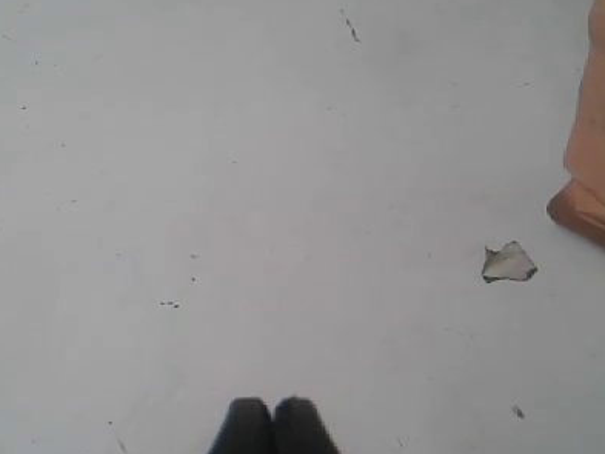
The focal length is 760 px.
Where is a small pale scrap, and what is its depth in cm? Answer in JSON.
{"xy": [507, 263], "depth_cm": 31.4}
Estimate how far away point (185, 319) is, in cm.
32.6
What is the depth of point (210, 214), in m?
0.37
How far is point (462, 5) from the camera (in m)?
0.47
